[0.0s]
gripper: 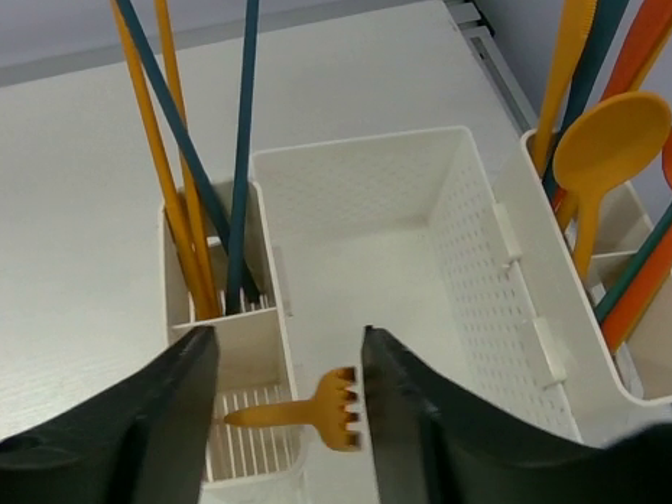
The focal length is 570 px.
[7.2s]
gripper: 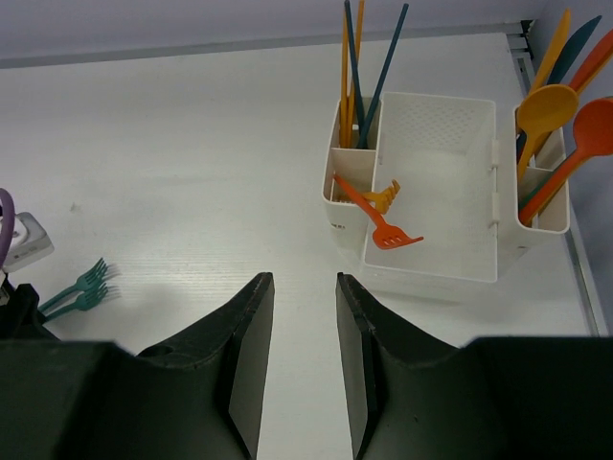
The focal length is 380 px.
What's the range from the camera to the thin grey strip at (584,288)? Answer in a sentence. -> In camera coordinates, the thin grey strip at (584,288) has a depth of 425 millimeters.
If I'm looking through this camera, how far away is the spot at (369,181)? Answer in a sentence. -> From the viewpoint of this photo, the spot at (369,181) is 384 millimeters away.
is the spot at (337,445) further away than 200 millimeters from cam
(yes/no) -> Yes.
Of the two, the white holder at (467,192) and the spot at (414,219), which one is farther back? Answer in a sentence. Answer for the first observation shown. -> Of the white holder at (467,192) and the spot at (414,219), the one sitting further away is the spot at (414,219).
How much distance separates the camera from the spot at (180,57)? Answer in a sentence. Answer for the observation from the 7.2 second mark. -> Relative to the camera, the spot at (180,57) sits at a depth of 586 millimeters.
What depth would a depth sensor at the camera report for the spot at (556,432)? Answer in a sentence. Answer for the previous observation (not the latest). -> The spot at (556,432) sits 256 millimeters from the camera.
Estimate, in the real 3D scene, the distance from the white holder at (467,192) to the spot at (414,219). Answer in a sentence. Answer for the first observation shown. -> The vector from the white holder at (467,192) to the spot at (414,219) has a length of 66 millimeters.
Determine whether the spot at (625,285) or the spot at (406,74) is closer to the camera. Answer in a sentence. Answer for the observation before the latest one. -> Between the spot at (406,74) and the spot at (625,285), the nearer to the camera turns out to be the spot at (625,285).
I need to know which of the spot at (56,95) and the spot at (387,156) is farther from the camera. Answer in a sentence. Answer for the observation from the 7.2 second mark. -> Of the spot at (56,95) and the spot at (387,156), the one with the larger depth is the spot at (56,95).
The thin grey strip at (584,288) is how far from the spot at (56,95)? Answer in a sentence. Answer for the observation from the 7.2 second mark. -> A string stretched from the spot at (56,95) to the thin grey strip at (584,288) would measure 773 millimeters.
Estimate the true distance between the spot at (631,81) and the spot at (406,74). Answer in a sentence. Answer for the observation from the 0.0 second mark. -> The real-world distance between the spot at (631,81) and the spot at (406,74) is approximately 227 millimeters.
